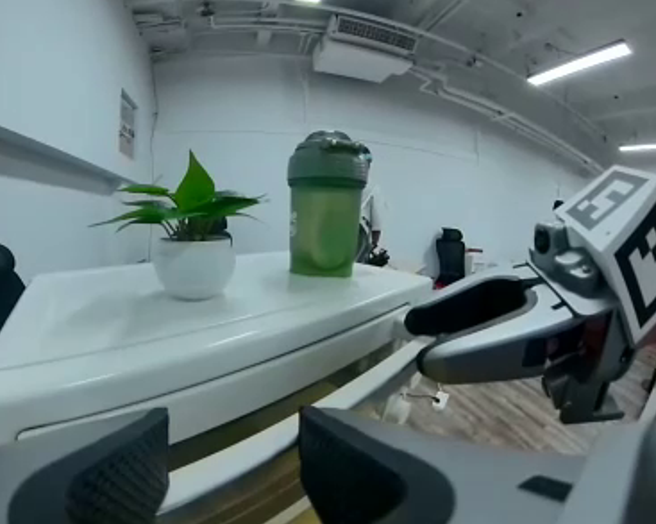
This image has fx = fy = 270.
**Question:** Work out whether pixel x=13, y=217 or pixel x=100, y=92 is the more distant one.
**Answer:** pixel x=100, y=92

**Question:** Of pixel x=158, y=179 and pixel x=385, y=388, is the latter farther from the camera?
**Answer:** No

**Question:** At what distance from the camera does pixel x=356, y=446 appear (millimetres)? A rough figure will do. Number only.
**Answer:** 77

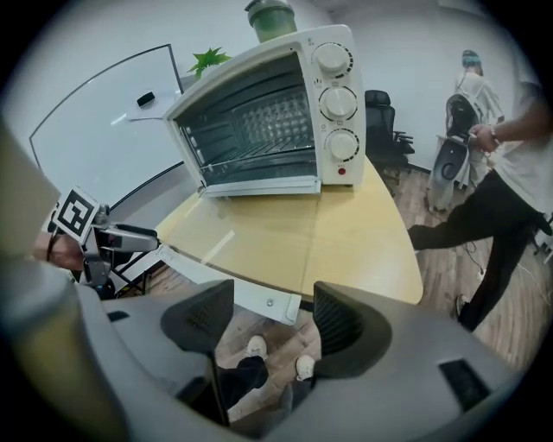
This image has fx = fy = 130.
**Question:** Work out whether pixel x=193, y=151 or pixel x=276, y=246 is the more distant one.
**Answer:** pixel x=193, y=151

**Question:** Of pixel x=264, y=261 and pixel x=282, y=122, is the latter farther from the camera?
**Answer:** Yes

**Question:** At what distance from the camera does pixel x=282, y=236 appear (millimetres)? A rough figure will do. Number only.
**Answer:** 192

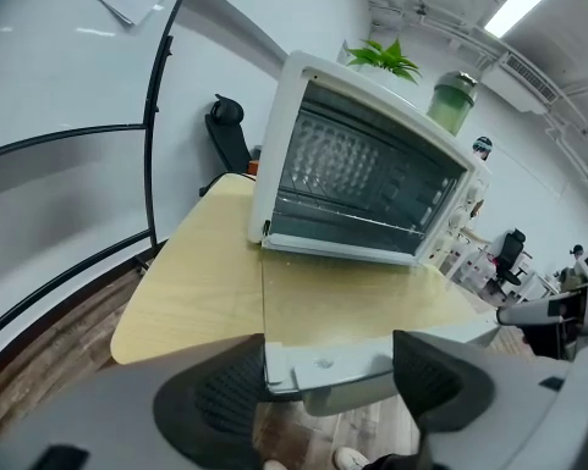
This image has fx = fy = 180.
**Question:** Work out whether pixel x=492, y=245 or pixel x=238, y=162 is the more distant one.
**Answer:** pixel x=492, y=245

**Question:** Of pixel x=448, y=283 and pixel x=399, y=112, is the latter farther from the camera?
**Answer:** No

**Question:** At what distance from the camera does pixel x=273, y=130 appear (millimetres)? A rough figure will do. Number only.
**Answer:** 196

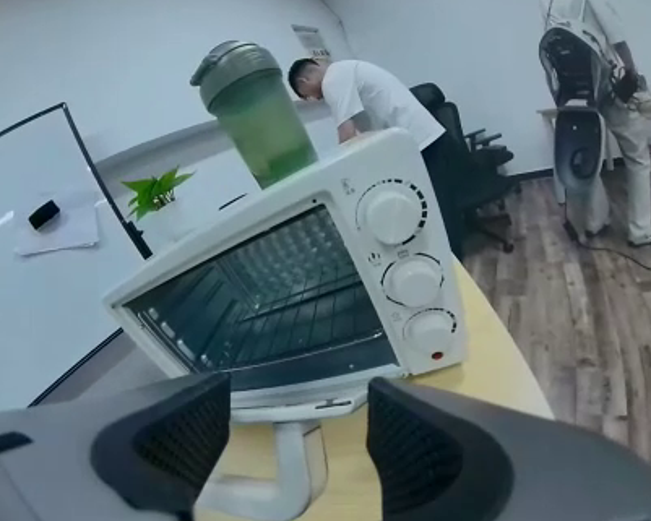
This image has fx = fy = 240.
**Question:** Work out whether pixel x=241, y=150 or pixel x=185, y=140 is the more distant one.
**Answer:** pixel x=185, y=140

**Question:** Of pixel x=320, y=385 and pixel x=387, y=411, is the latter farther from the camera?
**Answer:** No

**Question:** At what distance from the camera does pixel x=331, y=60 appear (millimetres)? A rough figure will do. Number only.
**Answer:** 2106

